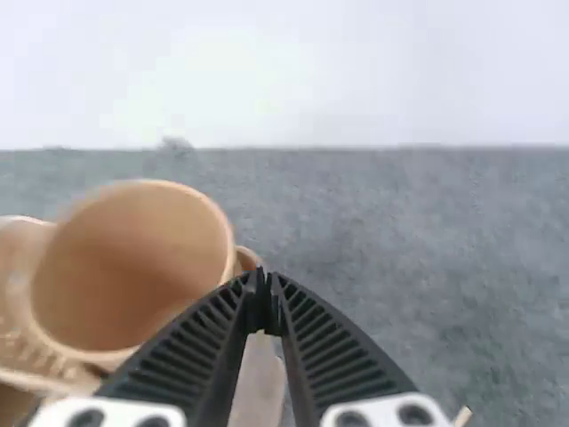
Operator: Is the spot at 332,85 less than 0.2 m out from the lens?
Robot: nope
Operator: Is it the spot at 164,350 or the spot at 72,100 that's closer to the camera?
Robot: spot at 164,350
Operator: The spot at 472,323 is how far from the camera in m? Digits only.
Robot: 0.31
Operator: Let me know the depth of the spot at 443,129. I need it in m. Digits only.
Robot: 0.41
Operator: What distance separates the spot at 102,81 from the camera in m? Digits only.
Robot: 0.43
